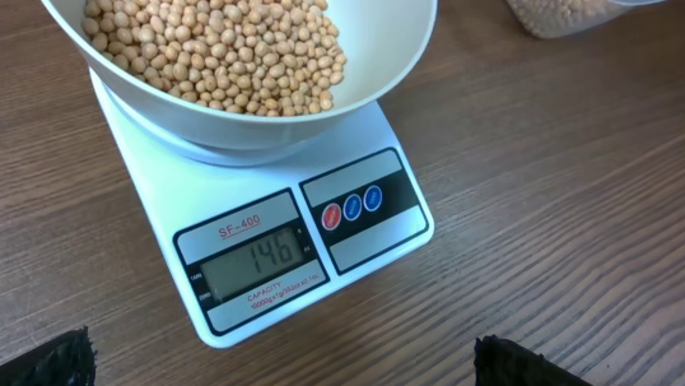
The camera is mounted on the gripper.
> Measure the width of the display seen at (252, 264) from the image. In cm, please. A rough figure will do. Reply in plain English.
roughly 2 cm
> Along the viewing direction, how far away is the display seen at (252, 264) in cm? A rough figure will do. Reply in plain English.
It's roughly 22 cm from the lens.
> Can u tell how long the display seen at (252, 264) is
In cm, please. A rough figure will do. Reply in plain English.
Approximately 5 cm.
